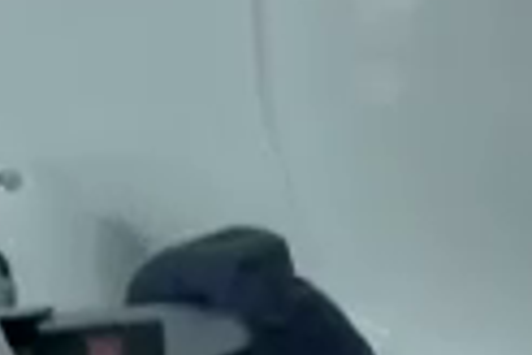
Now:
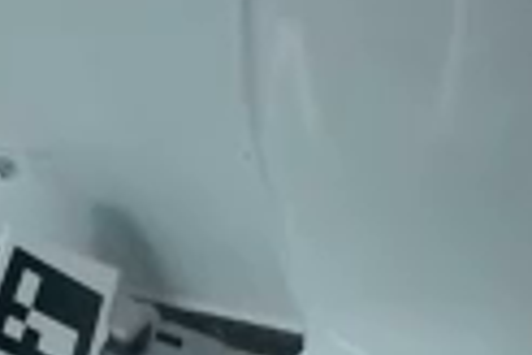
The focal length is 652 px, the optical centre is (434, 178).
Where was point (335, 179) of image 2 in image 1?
[350, 154]
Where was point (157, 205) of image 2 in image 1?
[163, 212]
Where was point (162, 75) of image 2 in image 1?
[167, 80]
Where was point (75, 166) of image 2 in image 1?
[81, 177]
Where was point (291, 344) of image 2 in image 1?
hidden
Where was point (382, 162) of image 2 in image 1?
[397, 132]
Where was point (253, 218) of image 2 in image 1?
[262, 219]
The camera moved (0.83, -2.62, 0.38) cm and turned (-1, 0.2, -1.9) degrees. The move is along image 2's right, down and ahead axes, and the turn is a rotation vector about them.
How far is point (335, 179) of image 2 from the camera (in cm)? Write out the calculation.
Same point in image 1: (350, 154)
Lens distortion: small
Corrected for the turn = (350, 154) rotated by (1, -0.2, 1.9) degrees = (349, 140)
Disparity in y = 140 - 179 = -39 px
Pixels from centre = 140 - 178 = -38 px
Depth = (focal length · move down - pixels from centre · move ahead) / disparity = (652 · (-2.62) - (-38) · 0.38) / (-39) = (-1708.24 - (-14.44)) / (-39) = -1693.8 / (-39) = 43.4 cm
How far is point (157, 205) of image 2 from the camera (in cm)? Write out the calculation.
Same point in image 1: (163, 212)
Lens distortion: too large to triangulate
Estimated depth ≈ 124.5 cm
